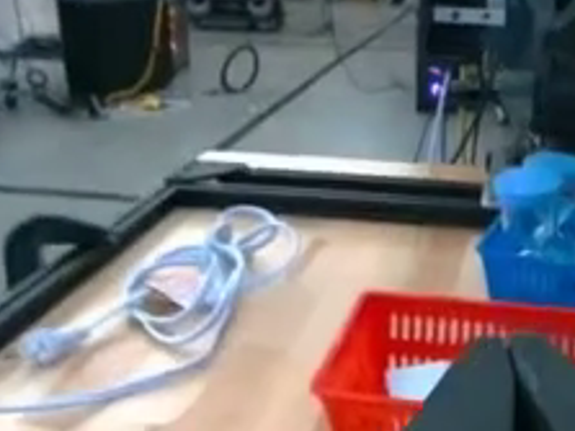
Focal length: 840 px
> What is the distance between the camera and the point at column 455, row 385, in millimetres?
86mm
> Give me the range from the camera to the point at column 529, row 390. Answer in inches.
3.3in
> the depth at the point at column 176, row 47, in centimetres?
469.8cm
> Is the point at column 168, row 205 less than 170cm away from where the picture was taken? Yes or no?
yes
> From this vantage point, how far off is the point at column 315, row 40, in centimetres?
519.6cm
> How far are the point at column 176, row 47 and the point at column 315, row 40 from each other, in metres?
0.931m
